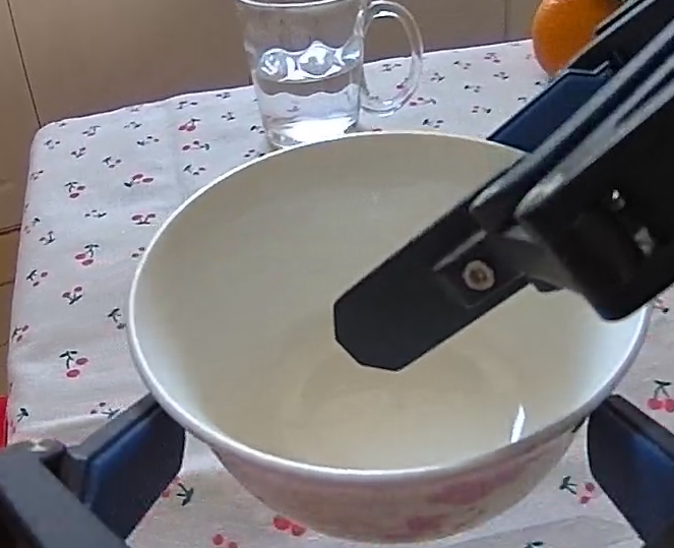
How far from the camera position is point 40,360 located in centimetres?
32.6

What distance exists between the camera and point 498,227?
0.106m

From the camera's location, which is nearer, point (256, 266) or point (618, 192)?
point (618, 192)

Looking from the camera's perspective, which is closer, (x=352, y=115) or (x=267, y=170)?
(x=267, y=170)

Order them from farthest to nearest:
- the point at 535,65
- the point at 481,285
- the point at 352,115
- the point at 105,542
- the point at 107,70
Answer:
the point at 107,70 > the point at 535,65 > the point at 352,115 > the point at 481,285 > the point at 105,542

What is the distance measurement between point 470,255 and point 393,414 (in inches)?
2.69

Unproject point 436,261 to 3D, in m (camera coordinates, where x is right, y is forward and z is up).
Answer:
(0.016, 0.119, 0.002)

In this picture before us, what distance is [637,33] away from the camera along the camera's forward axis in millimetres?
167

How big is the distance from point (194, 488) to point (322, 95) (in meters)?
0.253

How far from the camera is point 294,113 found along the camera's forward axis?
1.451 feet

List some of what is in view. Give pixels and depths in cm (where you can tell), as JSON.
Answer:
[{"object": "clear smooth glass mug", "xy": [312, 57]}, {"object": "glossy white ceramic bowl", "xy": [261, 338], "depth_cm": 17.9}, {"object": "cherry-print table", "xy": [111, 189], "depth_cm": 43.9}]

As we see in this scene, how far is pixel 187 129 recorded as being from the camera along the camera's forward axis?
0.486 m

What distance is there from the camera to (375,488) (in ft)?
0.374

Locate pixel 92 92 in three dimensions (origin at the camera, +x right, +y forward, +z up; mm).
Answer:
(-395, 1146, 285)

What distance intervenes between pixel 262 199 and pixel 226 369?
44 mm

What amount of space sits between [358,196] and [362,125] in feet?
0.969

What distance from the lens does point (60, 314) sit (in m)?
0.349

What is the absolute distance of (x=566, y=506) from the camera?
248 millimetres
